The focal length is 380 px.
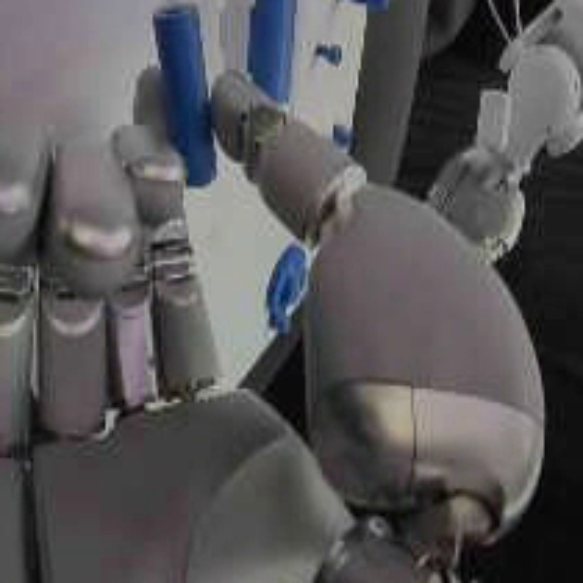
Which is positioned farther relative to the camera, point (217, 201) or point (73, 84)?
point (217, 201)

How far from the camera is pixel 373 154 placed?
0.563 m

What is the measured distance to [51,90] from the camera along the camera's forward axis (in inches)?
4.27

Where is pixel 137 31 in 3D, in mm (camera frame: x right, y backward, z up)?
(-64, -131, 87)

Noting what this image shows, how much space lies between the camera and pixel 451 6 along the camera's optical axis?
122.8cm

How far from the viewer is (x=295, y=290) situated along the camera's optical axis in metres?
0.383

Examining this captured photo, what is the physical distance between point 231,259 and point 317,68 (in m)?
0.144

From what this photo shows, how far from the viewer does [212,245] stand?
0.249 metres

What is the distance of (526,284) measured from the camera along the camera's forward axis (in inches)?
43.03

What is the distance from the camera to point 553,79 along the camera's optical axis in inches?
11.67

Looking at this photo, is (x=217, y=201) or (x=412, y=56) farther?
(x=412, y=56)

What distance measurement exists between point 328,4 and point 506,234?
26.8 centimetres

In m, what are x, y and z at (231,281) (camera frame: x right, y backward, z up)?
(-0.047, -0.294, 0.006)

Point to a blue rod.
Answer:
(184, 93)

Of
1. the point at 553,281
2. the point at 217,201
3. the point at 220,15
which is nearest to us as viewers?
the point at 220,15

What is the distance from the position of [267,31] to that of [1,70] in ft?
0.420

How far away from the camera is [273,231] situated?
0.329 m

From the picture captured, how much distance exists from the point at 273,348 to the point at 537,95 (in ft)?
1.229
